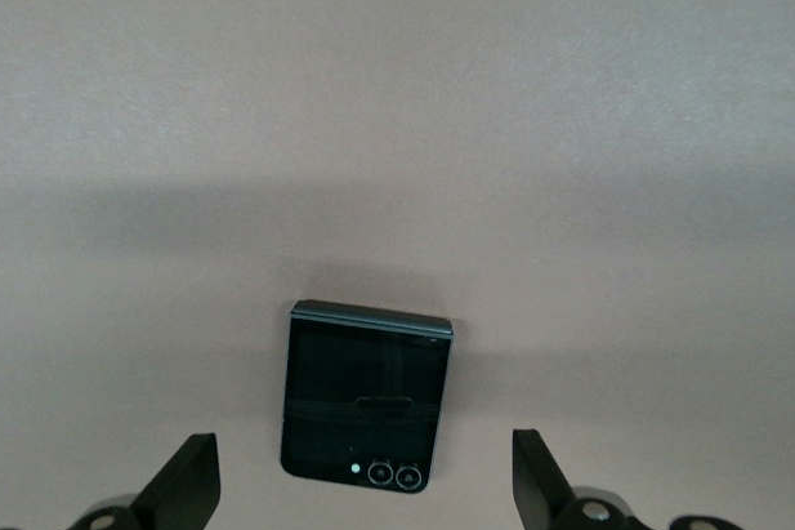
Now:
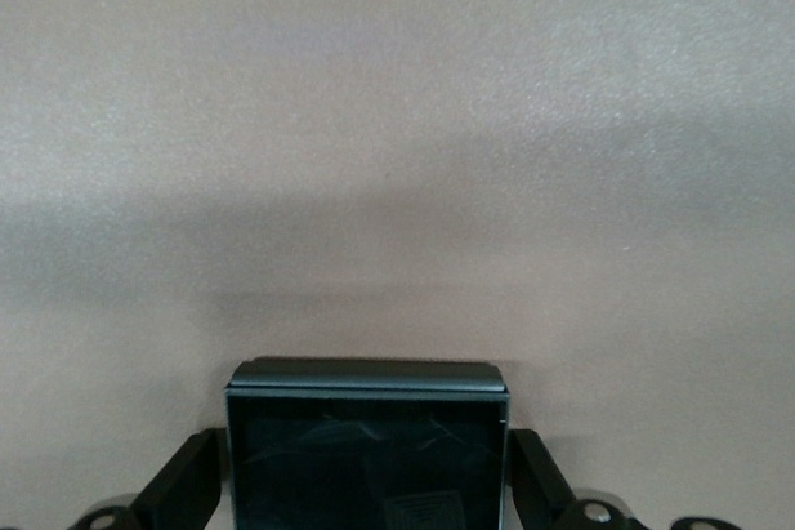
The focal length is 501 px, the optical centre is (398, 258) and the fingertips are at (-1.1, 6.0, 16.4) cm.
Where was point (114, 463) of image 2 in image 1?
[210, 354]
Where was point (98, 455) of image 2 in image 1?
[202, 349]
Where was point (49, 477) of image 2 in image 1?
[170, 359]
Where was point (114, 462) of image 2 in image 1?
[210, 354]
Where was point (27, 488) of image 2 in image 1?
[155, 365]
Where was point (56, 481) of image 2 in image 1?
[173, 362]
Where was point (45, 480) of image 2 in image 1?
[167, 360]
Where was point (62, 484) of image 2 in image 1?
[177, 364]
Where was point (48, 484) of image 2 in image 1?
[168, 363]
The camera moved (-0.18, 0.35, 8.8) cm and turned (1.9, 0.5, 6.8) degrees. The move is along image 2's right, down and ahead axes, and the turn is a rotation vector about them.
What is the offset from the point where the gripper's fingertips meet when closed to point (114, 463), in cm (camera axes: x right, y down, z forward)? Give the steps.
Same point in image 1: (210, 354)
Lens distortion: small
With the camera's turn undone = (210, 354) rotated by (-1.9, -0.5, -6.8) degrees = (217, 394)
Parallax in x = 217 - 114 = 103 px
Pixels from centre = 217 - 398 = -181 px
Depth = (focal length * move right - pixels from centre * move ahead) / parallax = (501 * (-0.18) - (-181) * 8.8) / 103 = (-90.18 - (-1592.8)) / 103 = 1502.62 / 103 = 14.6 cm
Right of the camera ~ -8.4 cm
Down from the camera ~ 6.1 cm
Offset = (right, down, depth) - fingertips = (-8.4, 6.1, 14.6) - (-1.1, 6.0, 16.4) = (-7.3, 0.1, -1.8) cm
If I closed now, would that point be between the fingertips? no
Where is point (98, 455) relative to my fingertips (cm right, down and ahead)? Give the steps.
Same point in image 1: (202, 349)
Lens distortion: small
With the camera's turn undone = (202, 349) rotated by (-1.9, -0.5, -6.8) degrees = (209, 390)
Parallax in x = 209 - 98 = 111 px
Pixels from centre = 209 - 398 = -189 px
Depth = (focal length * move right - pixels from centre * move ahead) / parallax = (501 * (-0.18) - (-189) * 8.8) / 111 = (-90.18 - (-1663.2)) / 111 = 1573.02 / 111 = 14.2 cm
Right of the camera ~ -8.7 cm
Down from the camera ~ 5.6 cm
Offset = (right, down, depth) - fingertips = (-8.7, 5.6, 14.2) - (-1.1, 6.0, 16.4) = (-7.6, -0.4, -2.2) cm
If I closed now, would that point be between the fingertips? no
